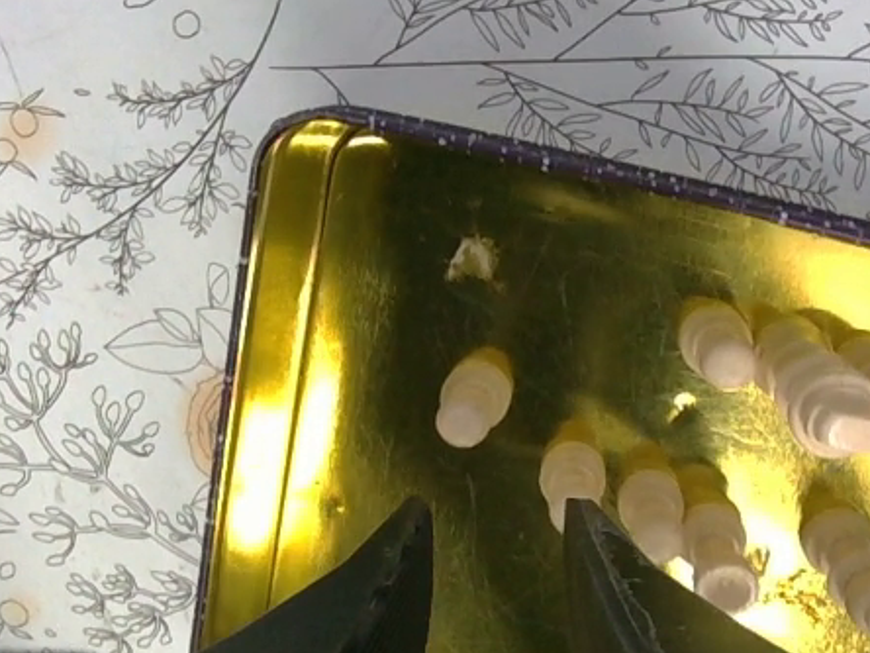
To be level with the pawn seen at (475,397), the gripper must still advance 1.6 inches.
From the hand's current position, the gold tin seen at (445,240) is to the left.
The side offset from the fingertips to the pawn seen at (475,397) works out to 0.2 inches to the left.
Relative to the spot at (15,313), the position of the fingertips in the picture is lower.
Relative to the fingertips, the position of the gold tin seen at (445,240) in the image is higher.
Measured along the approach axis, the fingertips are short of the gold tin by 2.9 inches.
